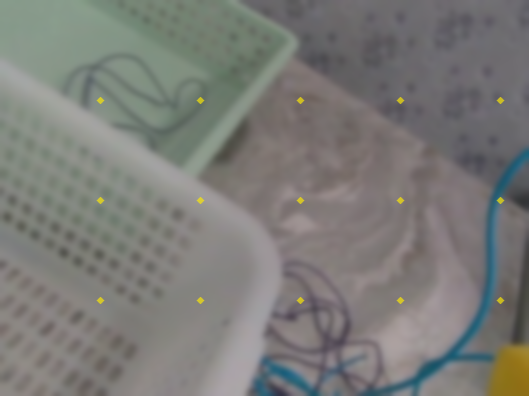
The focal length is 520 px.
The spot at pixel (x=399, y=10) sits 59.5 cm from the camera.
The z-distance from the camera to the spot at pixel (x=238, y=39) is 47.7 cm.
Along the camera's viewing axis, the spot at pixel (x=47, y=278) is 30.8 cm out.
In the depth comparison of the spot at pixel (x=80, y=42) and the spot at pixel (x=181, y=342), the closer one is the spot at pixel (x=181, y=342).
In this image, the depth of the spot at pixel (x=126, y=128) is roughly 42.0 cm.
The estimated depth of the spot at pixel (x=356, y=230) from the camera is 45.6 cm.
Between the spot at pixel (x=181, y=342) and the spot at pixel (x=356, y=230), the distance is 22.0 cm.
